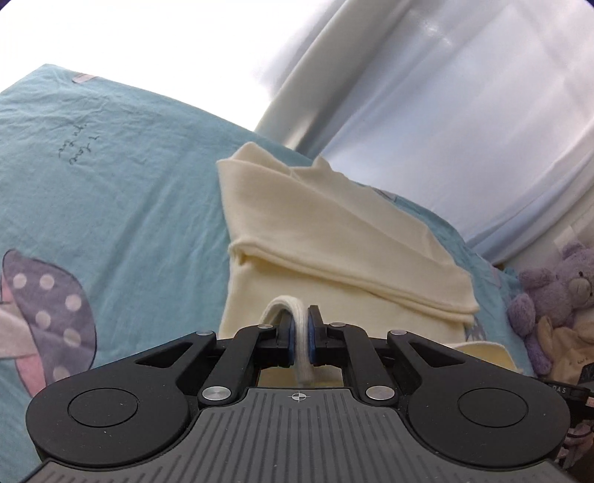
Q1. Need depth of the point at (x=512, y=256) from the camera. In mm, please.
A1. 759 millimetres.

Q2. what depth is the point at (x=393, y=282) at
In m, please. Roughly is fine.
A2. 0.35 metres.

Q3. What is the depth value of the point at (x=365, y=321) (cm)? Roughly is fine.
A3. 30 centimetres.

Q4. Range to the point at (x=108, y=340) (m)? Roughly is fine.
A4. 0.17 metres.

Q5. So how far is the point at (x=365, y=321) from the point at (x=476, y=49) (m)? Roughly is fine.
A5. 0.51 metres.

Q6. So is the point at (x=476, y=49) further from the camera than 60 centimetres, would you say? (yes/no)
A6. No.

